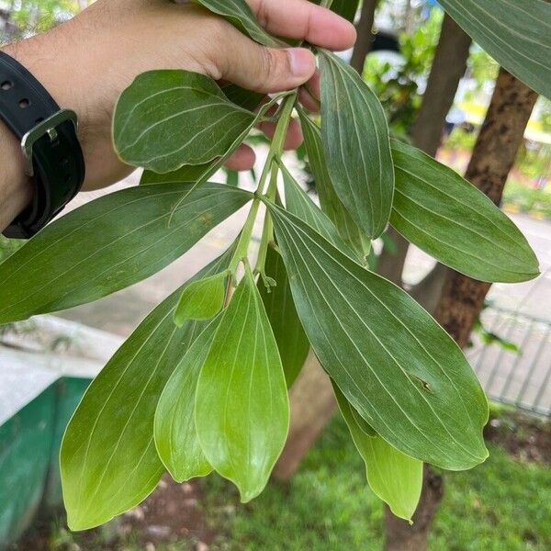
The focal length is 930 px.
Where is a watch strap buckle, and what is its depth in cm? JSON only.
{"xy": [43, 131], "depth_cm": 41.6}
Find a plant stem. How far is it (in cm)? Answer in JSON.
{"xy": [261, 188], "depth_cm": 41.5}
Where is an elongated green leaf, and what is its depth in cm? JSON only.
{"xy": [123, 419], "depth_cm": 40.6}
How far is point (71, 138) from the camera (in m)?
0.436
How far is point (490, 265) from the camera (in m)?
0.401
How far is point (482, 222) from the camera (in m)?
0.402
